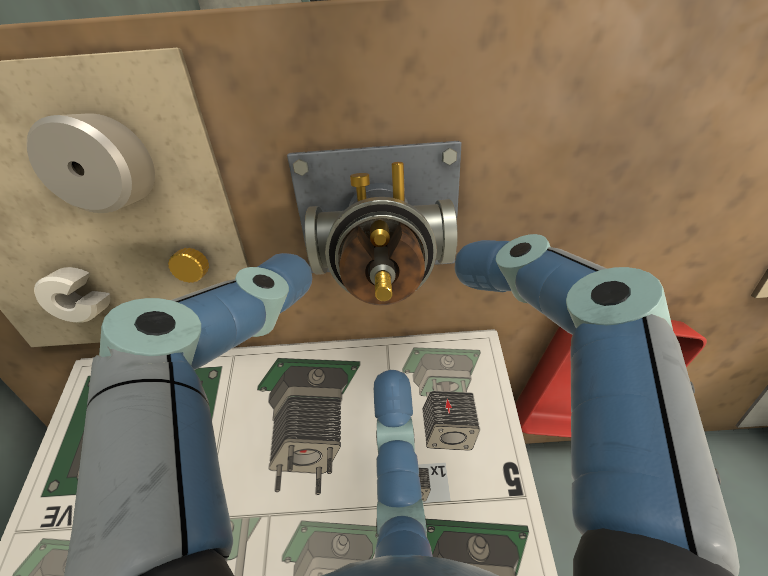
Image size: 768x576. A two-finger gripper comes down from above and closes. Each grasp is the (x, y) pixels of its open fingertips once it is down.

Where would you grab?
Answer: [[166, 240], [216, 282]]

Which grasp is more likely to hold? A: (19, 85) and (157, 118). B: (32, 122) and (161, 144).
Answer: B

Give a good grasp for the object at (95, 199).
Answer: [[64, 94], [139, 217]]

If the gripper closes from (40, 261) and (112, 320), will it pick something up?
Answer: Yes

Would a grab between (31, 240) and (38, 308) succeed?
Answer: No

